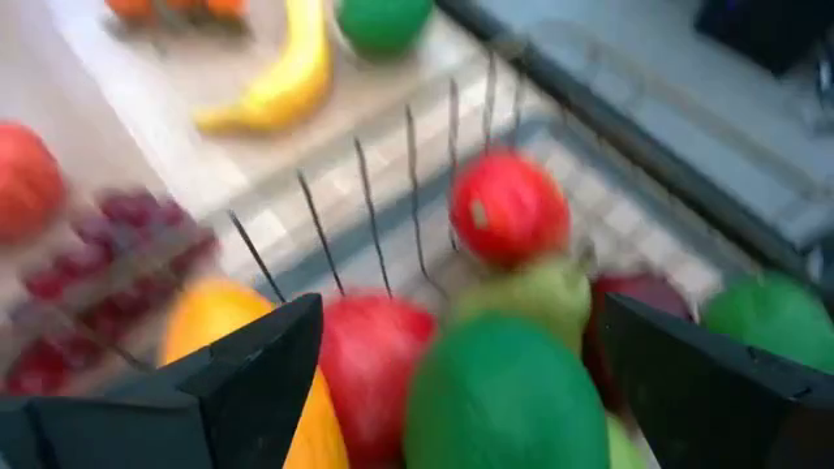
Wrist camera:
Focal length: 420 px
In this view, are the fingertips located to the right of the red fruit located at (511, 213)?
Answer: Nope
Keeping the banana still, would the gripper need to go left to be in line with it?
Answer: Yep
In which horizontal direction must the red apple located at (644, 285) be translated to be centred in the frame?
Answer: Left
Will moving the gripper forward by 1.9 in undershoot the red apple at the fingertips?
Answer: Yep
